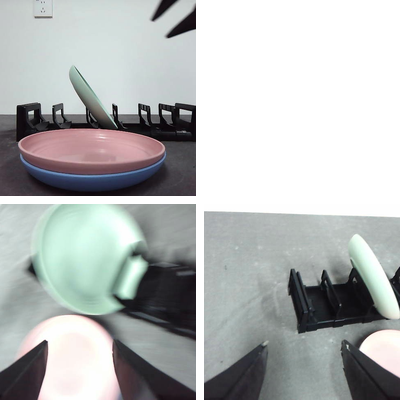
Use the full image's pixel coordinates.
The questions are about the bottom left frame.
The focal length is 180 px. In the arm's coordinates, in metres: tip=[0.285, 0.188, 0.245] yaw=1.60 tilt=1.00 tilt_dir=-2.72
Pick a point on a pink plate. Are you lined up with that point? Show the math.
Pink plate: pixel (72, 355)
Going straight down, the gripper lands at: (149, 381)
Error right in the picture ≈ -0.134 m
Error up in the picture ≈ 0.050 m
Picture right, in the arm's axes = (cos(yaw), sin(yaw)) = (cos(1.60), sin(1.60)) = (-0.029, 1.000)
Picture up, in the arm's axes = (-sin(yaw), cos(yaw)) = (-1.000, -0.029)
Move = error right × picture right + error up × picture up = -0.134 × (-0.029, 1.000) + 0.050 × (-1.000, -0.029) = (-0.046, -0.135) m
Goal = tip + move = (0.285, 0.188) + (-0.046, -0.135) = (0.239, 0.053) m
Length of the move = √((-0.046)² + (-0.135)²) = 0.143 m
Lined up (within 0.02 m)? 0.143 ≥ 0.02, so no
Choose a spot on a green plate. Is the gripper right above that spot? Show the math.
Green plate: pixel (88, 257)
Going straight down, the gripper lands at: (149, 381)
Error right in the picture ≈ -0.052 m
Error up in the picture ≈ 0.198 m
Picture right, in the arm's axes = (cos(yaw), sin(yaw)) = (cos(1.60), sin(1.60)) = (-0.029, 1.000)
Picture up, in the arm's axes = (-sin(yaw), cos(yaw)) = (-1.000, -0.029)
Move = error right × picture right + error up × picture up = -0.052 × (-0.029, 1.000) + 0.198 × (-1.000, -0.029) = (-0.196, -0.058) m
Goal = tip + move = (0.285, 0.188) + (-0.196, -0.058) = (0.089, 0.130) m
Length of the move = √((-0.196)² + (-0.058)²) = 0.204 m
Lined up (within 0.02 m)? 0.204 ≥ 0.02, so no
